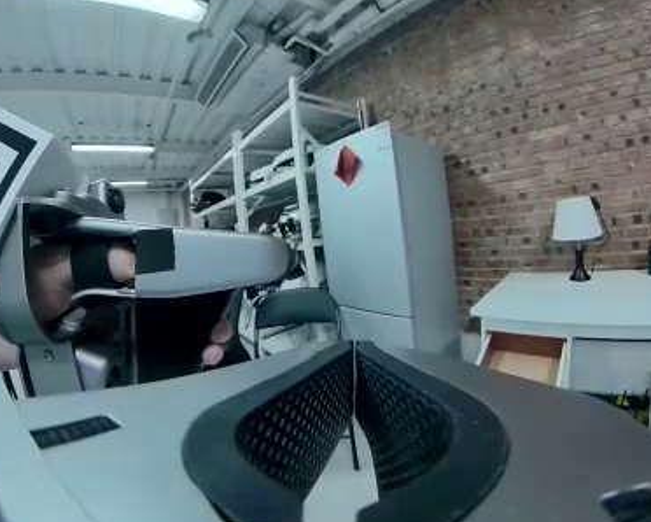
- pixel <501, 254> distance to camera: 1.27m
- pixel <503, 183> to pixel <501, 254> straight line: 0.39m
- pixel <503, 183> z-depth: 1.17m
- depth of pixel <195, 63>: 2.14m
- pixel <196, 91> depth estimate: 2.52m
- dist pixel <448, 263> to pixel <321, 91>: 1.84m
- sensor-to-pixel <321, 91> distance: 2.08m
- pixel <195, 63> to pixel <268, 34> straight line: 0.97m
